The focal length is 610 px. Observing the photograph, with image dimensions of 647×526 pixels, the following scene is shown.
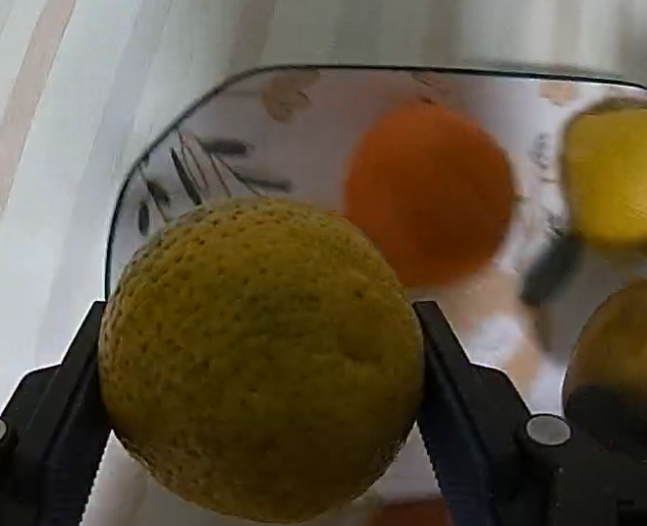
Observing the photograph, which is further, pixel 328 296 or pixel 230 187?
pixel 230 187

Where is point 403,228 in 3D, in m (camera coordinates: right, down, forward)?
(0.026, -0.011, 0.194)

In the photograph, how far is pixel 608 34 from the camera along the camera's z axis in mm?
270

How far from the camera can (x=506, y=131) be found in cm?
24.4

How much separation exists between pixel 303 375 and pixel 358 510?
175mm

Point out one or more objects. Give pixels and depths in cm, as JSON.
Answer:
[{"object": "yellow-green citrus", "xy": [263, 358], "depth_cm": 9.6}, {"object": "striped counter", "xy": [23, 36], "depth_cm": 21.5}]

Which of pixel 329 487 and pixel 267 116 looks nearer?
pixel 329 487

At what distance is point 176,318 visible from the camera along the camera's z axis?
96mm

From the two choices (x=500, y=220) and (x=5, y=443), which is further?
(x=500, y=220)

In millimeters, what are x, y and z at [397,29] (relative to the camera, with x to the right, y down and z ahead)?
(34, -100, 247)

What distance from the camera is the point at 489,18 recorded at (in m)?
0.26

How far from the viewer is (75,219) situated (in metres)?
0.22

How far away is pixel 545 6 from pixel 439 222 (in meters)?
0.15

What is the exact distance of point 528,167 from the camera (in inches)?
9.88

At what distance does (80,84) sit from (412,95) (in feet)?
0.44

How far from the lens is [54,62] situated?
0.22 meters

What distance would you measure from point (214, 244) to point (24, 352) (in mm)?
159

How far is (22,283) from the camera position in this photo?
0.22 metres
